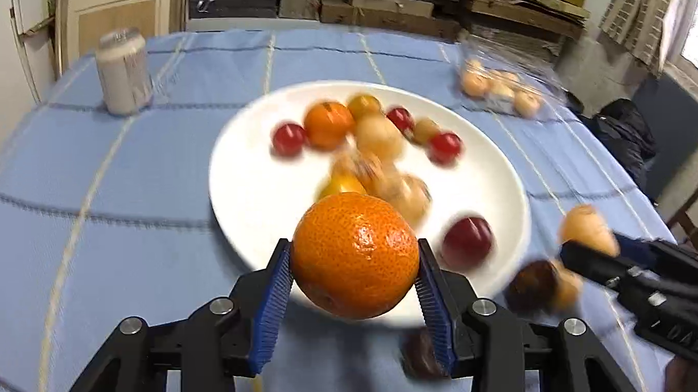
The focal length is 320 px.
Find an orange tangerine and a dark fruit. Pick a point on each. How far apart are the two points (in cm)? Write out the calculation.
Orange tangerine: pixel (355, 254), depth ≈ 9.9 cm
Dark fruit: pixel (533, 279), depth ≈ 19.3 cm
Offset across the image ≈ 14.0 cm
Depth offset = 19.3 - 9.9 = 9.4 cm
Straight-line distance = √(offset across the image² + depth offset²) = √(14.0² + 9.4²) = 16.9 cm
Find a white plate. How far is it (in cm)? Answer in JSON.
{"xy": [244, 197], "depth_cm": 22.2}
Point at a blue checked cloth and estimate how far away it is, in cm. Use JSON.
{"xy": [95, 253], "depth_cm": 17.2}
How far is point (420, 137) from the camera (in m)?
0.310
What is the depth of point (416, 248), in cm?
11.1
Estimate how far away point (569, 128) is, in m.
0.439
